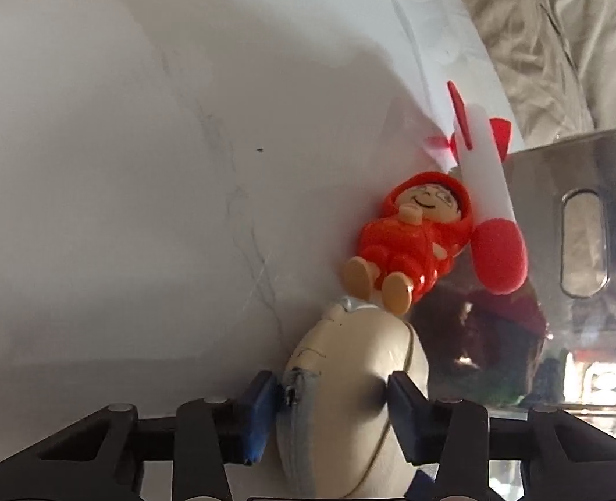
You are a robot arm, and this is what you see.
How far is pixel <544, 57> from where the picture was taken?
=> Approximately 79.2 centimetres.
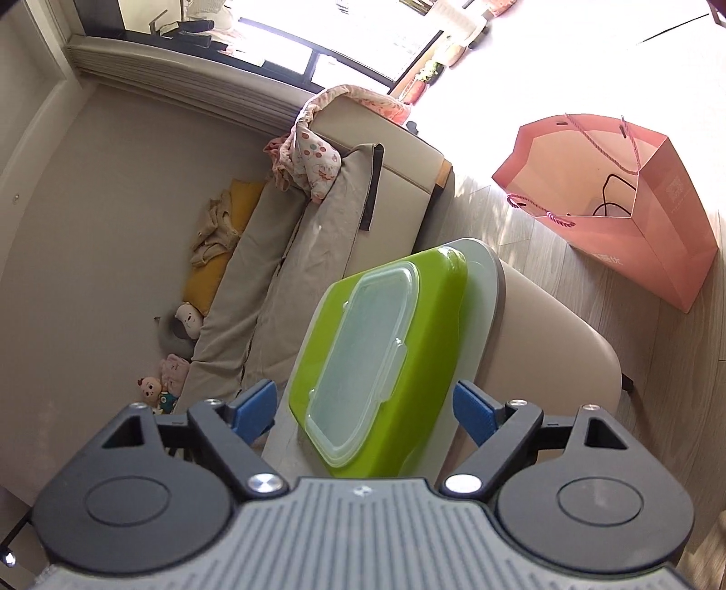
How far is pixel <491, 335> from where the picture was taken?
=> Approximately 21.0 centimetres.
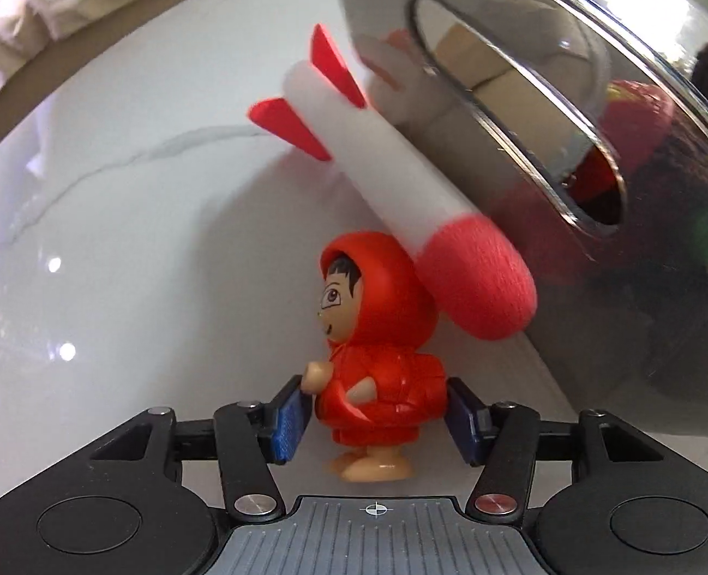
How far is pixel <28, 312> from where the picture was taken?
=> Approximately 20.6 centimetres.
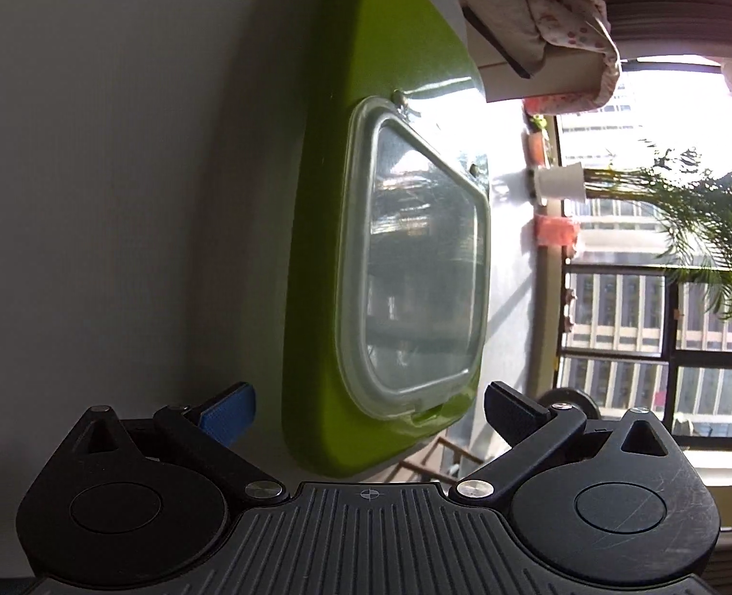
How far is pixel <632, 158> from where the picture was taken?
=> Approximately 181.7 centimetres.
